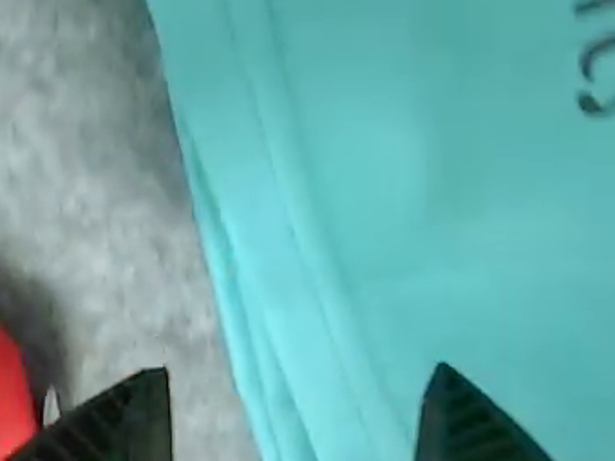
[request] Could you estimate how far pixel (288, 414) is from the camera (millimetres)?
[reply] 165
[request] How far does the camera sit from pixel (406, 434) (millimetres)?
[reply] 170
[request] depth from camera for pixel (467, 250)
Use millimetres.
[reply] 155
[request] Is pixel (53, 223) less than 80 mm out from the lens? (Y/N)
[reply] N
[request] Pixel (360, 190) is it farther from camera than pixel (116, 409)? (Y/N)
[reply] Y
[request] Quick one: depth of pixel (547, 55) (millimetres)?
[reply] 141
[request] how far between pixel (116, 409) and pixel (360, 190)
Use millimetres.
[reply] 58
